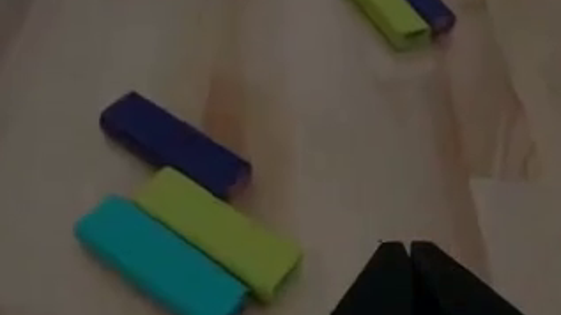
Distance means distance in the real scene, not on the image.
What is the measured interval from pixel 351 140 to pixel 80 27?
17.1cm

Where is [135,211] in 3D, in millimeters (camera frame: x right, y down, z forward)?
(-60, 23, 251)

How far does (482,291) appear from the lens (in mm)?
78

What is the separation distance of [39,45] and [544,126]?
291 mm

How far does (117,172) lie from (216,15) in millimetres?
133

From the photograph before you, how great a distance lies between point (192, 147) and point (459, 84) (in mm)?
168

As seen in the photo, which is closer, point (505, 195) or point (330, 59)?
point (505, 195)

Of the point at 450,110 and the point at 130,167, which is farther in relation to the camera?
the point at 450,110

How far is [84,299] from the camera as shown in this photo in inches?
9.42

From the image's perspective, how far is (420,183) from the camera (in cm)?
28.9

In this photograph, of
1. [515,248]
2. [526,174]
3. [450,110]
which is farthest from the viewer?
[450,110]

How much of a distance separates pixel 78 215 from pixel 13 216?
26mm

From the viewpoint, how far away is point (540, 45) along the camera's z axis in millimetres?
375

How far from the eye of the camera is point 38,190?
0.27 meters

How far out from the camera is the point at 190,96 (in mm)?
318

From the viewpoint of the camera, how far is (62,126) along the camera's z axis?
11.76 inches

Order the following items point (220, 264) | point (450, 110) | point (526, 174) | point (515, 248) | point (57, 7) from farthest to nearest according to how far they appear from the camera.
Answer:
point (57, 7) → point (450, 110) → point (526, 174) → point (515, 248) → point (220, 264)

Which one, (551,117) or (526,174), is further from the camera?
(551,117)

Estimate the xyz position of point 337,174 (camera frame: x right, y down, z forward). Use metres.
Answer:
(0.029, 0.009, 0.289)

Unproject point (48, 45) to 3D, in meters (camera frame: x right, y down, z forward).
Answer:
(-0.126, -0.062, 0.336)

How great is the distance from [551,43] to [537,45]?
12 millimetres

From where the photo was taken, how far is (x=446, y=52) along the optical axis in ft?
1.19

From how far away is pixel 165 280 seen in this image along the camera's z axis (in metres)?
0.23
